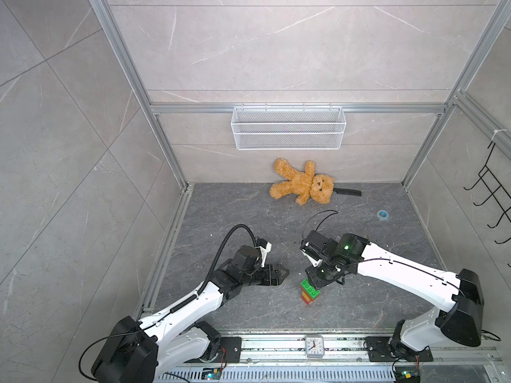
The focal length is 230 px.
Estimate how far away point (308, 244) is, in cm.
59.7
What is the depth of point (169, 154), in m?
1.081
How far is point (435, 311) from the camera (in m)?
0.526
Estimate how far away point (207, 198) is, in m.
1.173
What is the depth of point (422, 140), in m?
1.078
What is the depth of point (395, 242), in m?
1.017
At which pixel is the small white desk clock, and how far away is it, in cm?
(315, 347), 74.5 cm
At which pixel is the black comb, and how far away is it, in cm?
(357, 192), 119.9 cm
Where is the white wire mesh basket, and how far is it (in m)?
(329, 129), 0.907 m
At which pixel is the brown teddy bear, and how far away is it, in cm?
(307, 186), 113.6 cm
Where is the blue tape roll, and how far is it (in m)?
(382, 214), 1.101 m
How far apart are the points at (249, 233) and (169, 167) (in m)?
0.665
